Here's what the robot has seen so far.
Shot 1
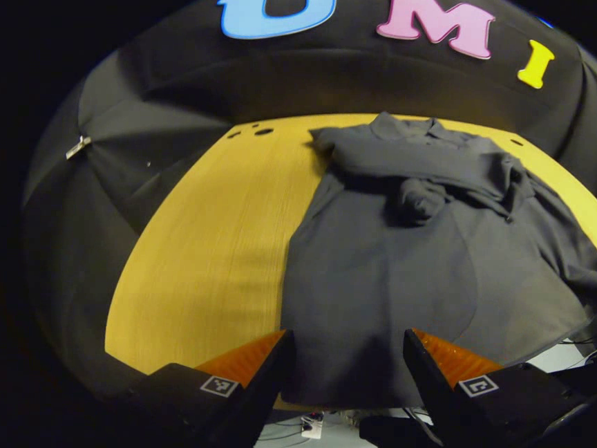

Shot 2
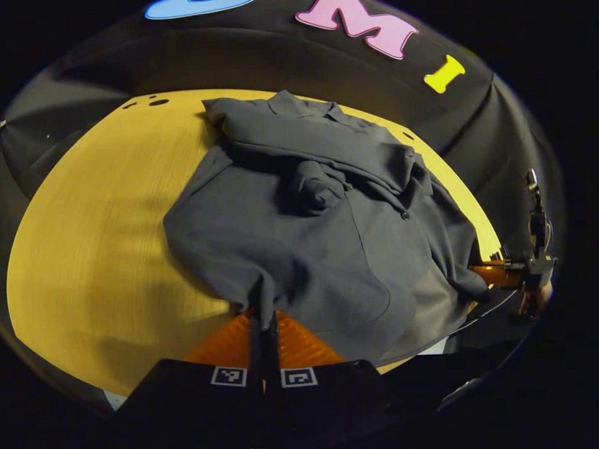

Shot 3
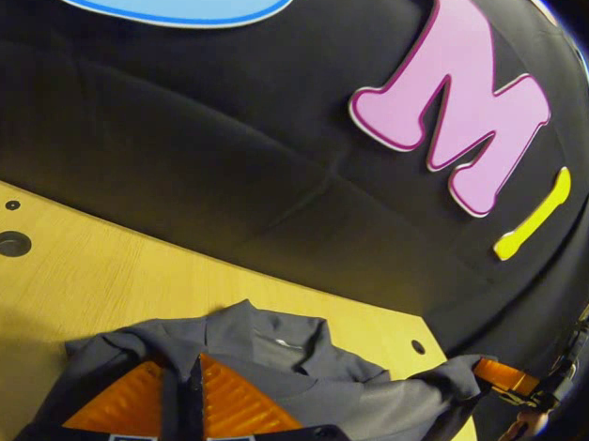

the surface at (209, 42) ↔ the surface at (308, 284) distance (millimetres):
446
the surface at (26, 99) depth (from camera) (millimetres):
202
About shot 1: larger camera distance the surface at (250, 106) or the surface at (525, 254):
surface at (250, 106)
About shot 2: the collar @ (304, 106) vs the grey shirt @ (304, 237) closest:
grey shirt
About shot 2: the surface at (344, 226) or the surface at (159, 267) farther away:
surface at (344, 226)
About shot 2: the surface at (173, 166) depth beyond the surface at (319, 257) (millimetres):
29
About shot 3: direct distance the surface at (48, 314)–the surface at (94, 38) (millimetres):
331
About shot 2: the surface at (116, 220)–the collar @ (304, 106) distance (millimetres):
467
